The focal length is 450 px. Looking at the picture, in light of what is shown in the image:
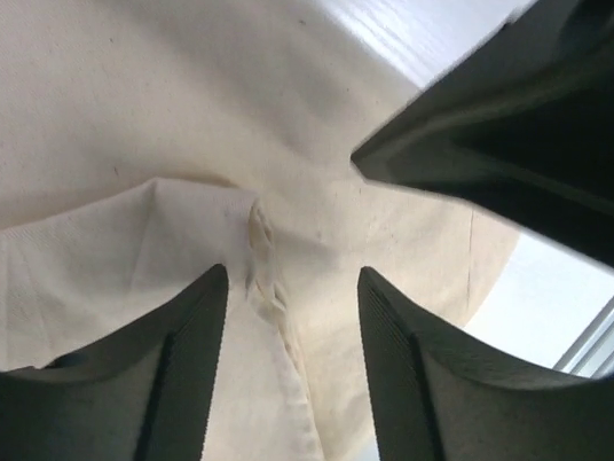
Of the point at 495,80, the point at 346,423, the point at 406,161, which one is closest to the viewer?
the point at 495,80

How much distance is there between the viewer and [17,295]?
0.451ft

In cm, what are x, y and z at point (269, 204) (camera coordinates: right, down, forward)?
(-1.3, -0.9, 15.5)

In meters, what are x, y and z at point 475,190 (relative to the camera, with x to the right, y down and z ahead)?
(0.035, -0.008, 0.094)

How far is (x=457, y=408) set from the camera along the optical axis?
64mm

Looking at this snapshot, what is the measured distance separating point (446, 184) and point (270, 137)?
0.243 feet

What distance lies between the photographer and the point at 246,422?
183 millimetres

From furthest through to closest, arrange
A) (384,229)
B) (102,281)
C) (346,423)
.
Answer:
(346,423), (384,229), (102,281)

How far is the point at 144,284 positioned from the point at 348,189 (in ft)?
0.258

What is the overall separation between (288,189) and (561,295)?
242mm

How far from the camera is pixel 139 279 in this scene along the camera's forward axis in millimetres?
142

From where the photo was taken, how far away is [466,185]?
3.69 inches

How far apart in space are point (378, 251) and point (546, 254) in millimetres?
159

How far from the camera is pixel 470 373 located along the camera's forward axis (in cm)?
7.0

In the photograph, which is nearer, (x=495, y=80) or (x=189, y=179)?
(x=495, y=80)

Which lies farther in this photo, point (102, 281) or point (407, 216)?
point (407, 216)

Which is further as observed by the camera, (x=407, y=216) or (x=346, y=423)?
(x=346, y=423)

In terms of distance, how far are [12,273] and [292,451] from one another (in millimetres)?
130

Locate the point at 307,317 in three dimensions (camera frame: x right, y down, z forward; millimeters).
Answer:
(0, 34, 175)

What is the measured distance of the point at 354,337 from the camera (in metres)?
0.188

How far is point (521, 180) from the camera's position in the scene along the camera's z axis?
0.082m

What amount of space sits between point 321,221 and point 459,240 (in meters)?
0.071

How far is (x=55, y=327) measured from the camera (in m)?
0.145
